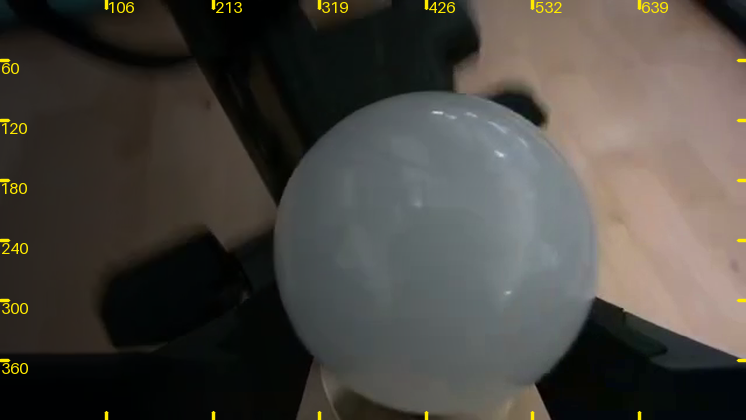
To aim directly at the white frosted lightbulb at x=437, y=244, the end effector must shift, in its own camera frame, up.
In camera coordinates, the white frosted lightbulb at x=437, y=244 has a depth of 6 cm.
